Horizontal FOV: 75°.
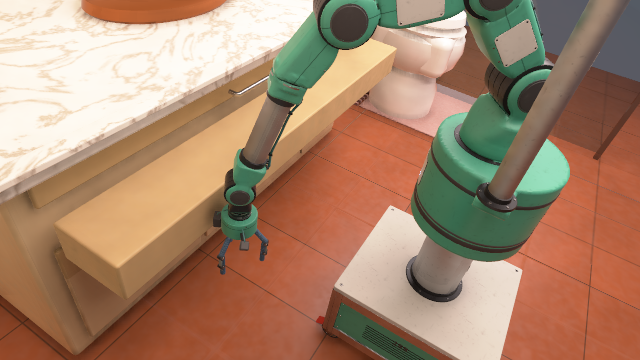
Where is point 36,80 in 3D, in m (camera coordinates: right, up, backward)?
(-0.725, 0.255, -1.073)

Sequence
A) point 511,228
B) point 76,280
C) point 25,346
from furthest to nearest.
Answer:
point 25,346 > point 76,280 > point 511,228

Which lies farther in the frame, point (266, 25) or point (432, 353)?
point (266, 25)

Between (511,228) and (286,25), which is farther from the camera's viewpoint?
(286,25)

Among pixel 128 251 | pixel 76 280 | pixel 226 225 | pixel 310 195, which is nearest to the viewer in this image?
pixel 128 251

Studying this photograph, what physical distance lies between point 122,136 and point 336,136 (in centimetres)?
167.3

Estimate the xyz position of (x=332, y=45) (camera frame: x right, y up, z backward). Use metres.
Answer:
(0.024, 0.263, -0.821)

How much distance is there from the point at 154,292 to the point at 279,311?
1.597 ft

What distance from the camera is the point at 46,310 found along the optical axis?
4.076ft

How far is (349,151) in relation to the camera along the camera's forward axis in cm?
248.0

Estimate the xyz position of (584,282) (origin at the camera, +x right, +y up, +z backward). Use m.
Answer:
(1.239, -0.480, -1.965)

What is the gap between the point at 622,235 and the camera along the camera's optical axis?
2.26 metres

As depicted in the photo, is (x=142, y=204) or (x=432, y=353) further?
(x=432, y=353)

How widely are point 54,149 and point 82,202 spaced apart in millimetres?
310

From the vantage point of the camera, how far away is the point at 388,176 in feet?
7.72

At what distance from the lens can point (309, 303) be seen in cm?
167.5

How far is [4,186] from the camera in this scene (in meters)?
0.78

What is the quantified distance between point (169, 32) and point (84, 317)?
3.128 ft

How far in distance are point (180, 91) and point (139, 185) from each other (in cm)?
27.6

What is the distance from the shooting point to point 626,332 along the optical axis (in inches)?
70.28

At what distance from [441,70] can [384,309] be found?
5.513ft

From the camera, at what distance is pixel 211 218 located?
3.937ft

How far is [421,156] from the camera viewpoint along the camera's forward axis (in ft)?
8.35
